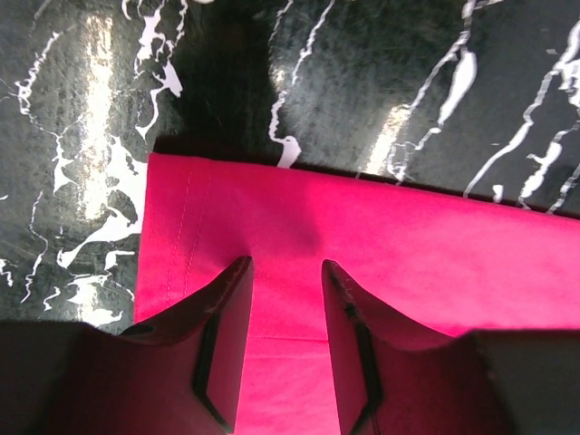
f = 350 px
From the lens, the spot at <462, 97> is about 13.9 centimeters away.
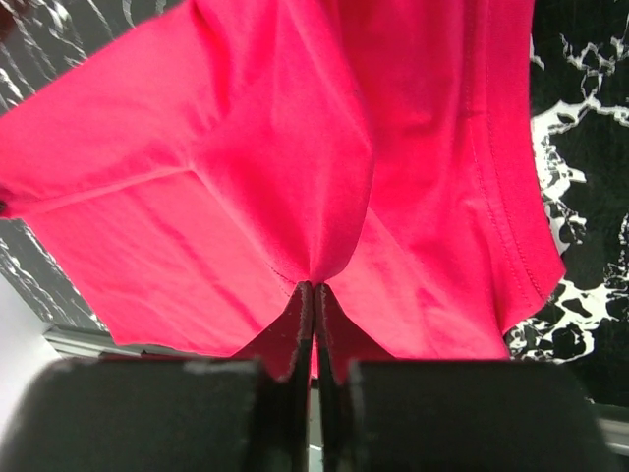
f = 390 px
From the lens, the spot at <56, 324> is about 70.3 centimeters away.
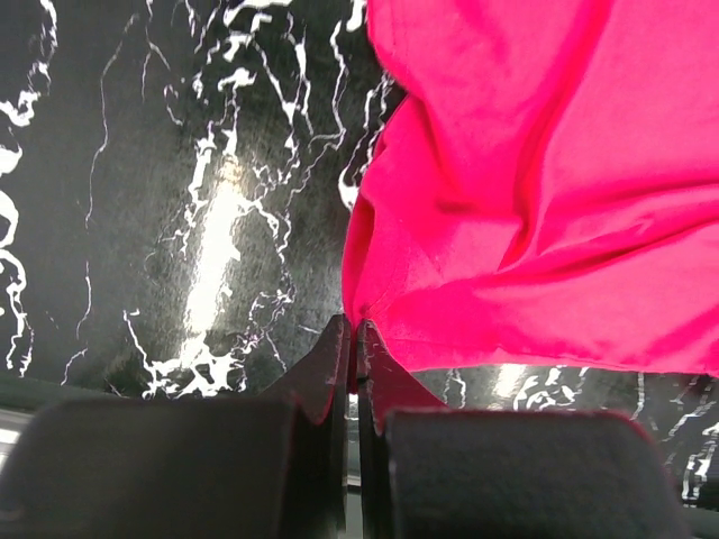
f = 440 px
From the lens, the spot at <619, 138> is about 29.2 centimeters away.
